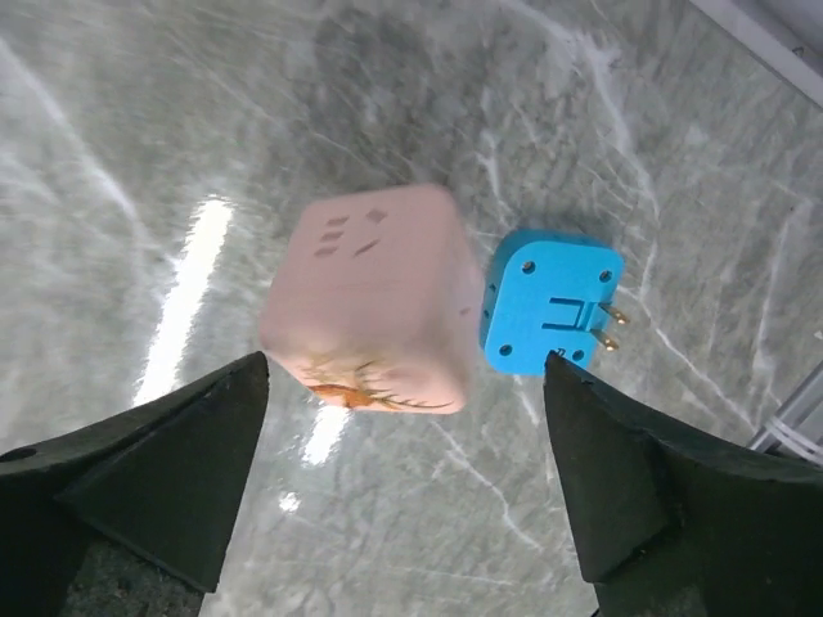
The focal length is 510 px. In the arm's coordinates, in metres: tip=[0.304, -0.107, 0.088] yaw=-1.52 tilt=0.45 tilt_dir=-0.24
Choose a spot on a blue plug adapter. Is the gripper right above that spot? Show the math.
Blue plug adapter: pixel (553, 282)
Spot straight below the gripper: (386, 272)
Gap right in the image ≈ 0.070 m
Gap up in the image ≈ -0.003 m
Image right, in the arm's axes = (cos(yaw), sin(yaw)) = (cos(-1.52), sin(-1.52)) = (0.051, -0.999)
Image up, in the arm's axes = (-sin(yaw), cos(yaw)) = (0.999, 0.051)
Move = gap right * image right + gap up * image up = 0.070 * (0.051, -0.999) + (-0.003) * (0.999, 0.051) = (0.001, -0.070) m
Target = tip + move = (0.304, -0.107) + (0.001, -0.070) = (0.305, -0.177) m
Distance to move = sqrt(0.001^2 + (-0.070)^2) = 0.070 m
Lined up (within 0.02 m)? 0.070 >= 0.02, so no
